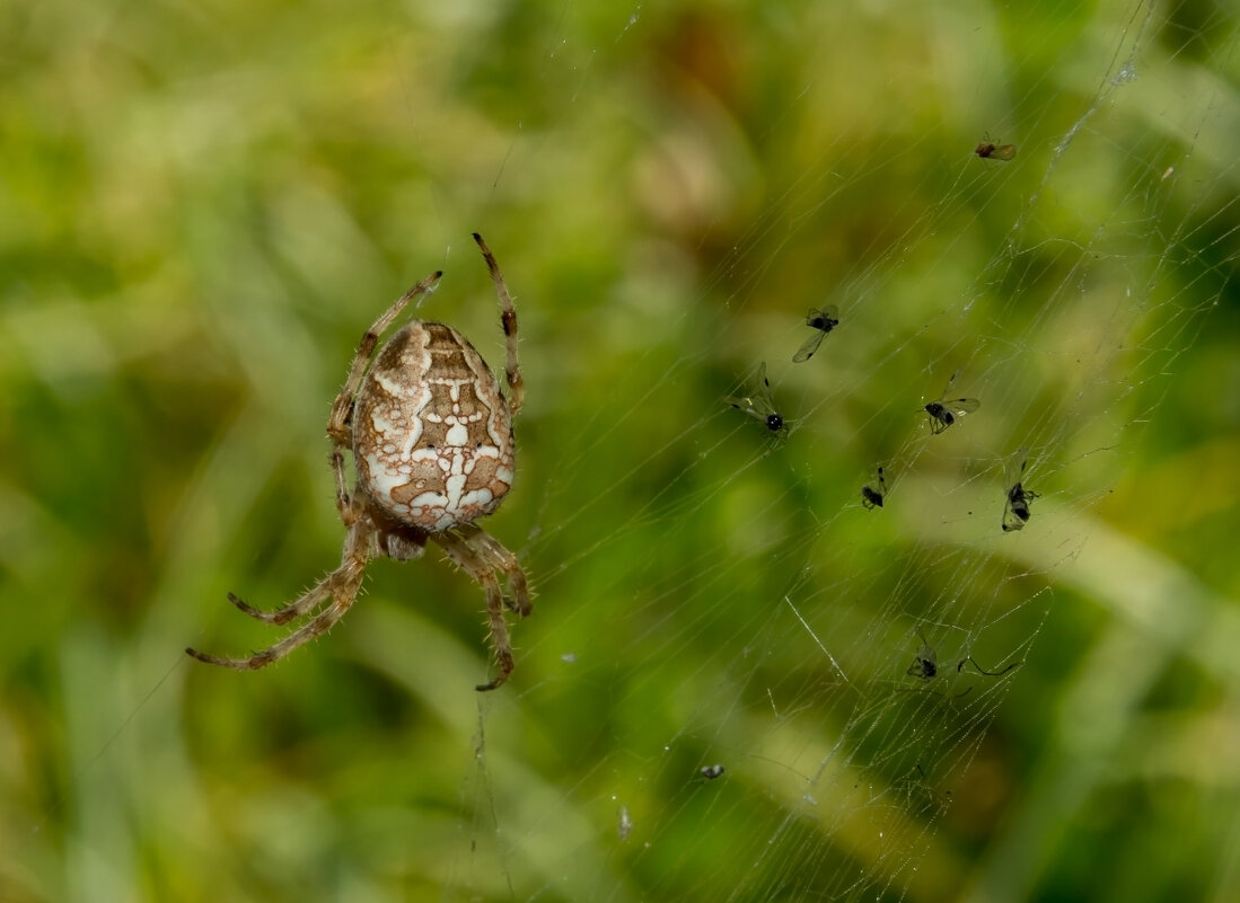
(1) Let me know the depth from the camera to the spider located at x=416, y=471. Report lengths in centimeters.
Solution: 7.0 cm
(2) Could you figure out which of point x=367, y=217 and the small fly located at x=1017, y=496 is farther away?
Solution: Point x=367, y=217
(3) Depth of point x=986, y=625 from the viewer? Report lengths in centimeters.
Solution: 7.1 cm
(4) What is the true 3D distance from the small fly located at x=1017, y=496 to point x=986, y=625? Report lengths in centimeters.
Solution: 0.8 cm
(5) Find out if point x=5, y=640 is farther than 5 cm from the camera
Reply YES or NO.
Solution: YES
